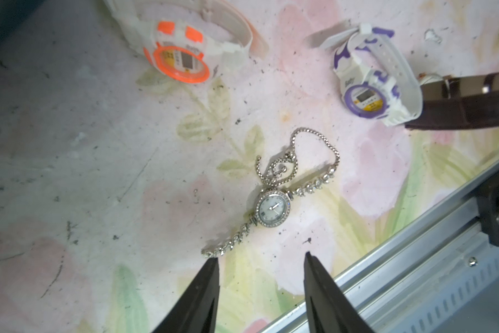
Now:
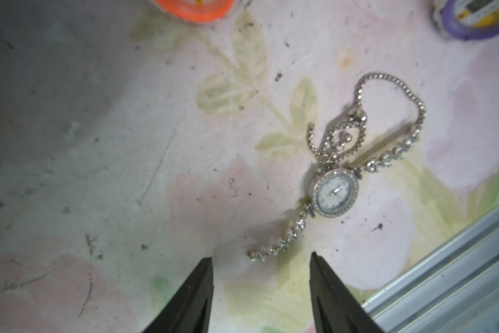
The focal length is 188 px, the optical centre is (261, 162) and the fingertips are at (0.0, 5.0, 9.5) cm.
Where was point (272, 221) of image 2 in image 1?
[224, 226]
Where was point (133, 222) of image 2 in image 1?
[111, 215]
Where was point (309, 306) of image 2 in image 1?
[250, 305]
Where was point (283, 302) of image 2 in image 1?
[227, 300]
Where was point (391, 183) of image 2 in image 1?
[317, 206]
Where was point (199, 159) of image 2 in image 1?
[173, 171]
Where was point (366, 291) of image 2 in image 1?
[298, 296]
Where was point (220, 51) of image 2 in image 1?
[198, 99]
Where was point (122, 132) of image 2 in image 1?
[117, 144]
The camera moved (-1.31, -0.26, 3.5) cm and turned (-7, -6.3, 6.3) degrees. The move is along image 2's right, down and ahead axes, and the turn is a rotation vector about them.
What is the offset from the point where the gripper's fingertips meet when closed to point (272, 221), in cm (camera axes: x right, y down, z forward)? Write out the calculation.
In image 1: (224, 226)
Lens distortion: small
With the camera's turn undone = (224, 226) rotated by (7, 6.3, -6.3) degrees = (252, 203)
Disparity in x = 252 - 272 = -20 px
Pixels from centre = 252 - 261 = -9 px
Depth = (focal length * move right - pixels from centre * move ahead) / disparity = (188 * (-1.31) - (-9) * 3.5) / (-20) = (-246.28 - (-31.5)) / (-20) = -214.78 / (-20) = 10.7 cm
Right of the camera ~ 0.6 cm
Down from the camera ~ 3.1 cm
Offset = (right, down, depth) - fingertips = (0.6, 3.1, 10.7) - (0.0, 5.0, 9.5) = (0.6, -1.9, 1.2) cm
Between the fingers? no
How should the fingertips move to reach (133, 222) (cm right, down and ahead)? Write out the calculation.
In image 1: (111, 215)
Lens distortion: small
With the camera's turn undone = (111, 215) rotated by (7, 6.3, -6.3) degrees = (151, 201)
Disparity in y = 201 - 222 = -21 px
Pixels from centre = 201 - 162 = 39 px
Depth = (focal length * move down - pixels from centre * move ahead) / disparity = (188 * (-0.26) - 39 * 3.5) / (-21) = (-48.88 - 136.5) / (-21) = -185.38 / (-21) = 8.8 cm
Right of the camera ~ -6.0 cm
Down from the camera ~ 2.6 cm
Offset = (right, down, depth) - fingertips = (-6.0, 2.6, 8.8) - (0.0, 5.0, 9.5) = (-6.0, -2.4, -0.7) cm
Between the fingers? no
